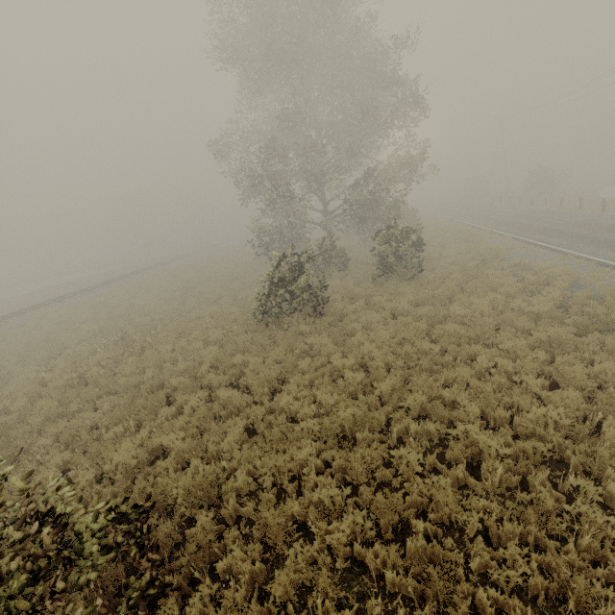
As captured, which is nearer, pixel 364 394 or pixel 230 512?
pixel 230 512

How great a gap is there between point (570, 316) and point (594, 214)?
18.6 meters

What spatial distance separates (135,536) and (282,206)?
60.7ft

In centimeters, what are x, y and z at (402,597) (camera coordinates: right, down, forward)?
(124, 379, 402)

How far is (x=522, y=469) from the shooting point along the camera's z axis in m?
5.16

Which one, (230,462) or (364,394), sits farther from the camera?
(364,394)

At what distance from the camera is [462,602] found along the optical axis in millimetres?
3580

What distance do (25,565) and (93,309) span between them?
75.5 ft

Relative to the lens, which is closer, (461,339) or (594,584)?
(594,584)

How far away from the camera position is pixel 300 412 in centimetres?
734

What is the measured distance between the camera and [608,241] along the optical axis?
1527 centimetres

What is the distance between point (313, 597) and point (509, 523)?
3054 millimetres

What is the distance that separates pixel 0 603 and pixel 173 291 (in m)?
22.9

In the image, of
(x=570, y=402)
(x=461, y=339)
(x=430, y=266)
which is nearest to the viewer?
(x=570, y=402)

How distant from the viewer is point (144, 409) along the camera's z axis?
870 cm

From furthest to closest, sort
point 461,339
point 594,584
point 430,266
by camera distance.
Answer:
point 430,266 → point 461,339 → point 594,584

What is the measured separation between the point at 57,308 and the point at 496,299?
3167 cm

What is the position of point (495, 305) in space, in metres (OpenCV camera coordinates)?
(6.66, -0.09, 10.90)

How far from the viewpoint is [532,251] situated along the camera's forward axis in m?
17.1

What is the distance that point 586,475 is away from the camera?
5074mm
